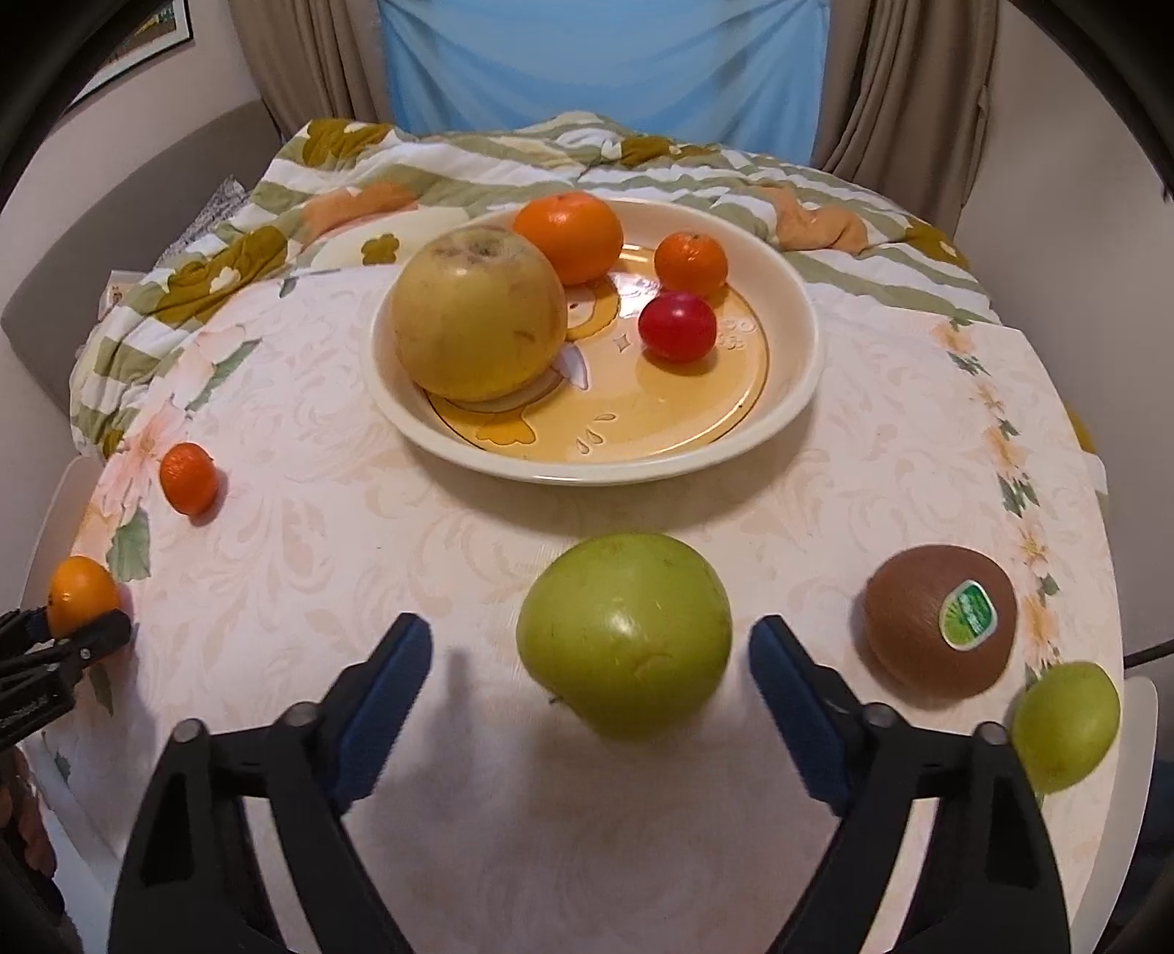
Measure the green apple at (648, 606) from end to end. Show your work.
Physical size ≈ 4.9 cm
Edges: (568, 706), (694, 550)
Apparent size = sqrt((694 - 568)^2 + (706 - 550)^2) = 201 px
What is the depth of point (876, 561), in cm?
14.6
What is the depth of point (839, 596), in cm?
14.1
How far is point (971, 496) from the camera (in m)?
0.157
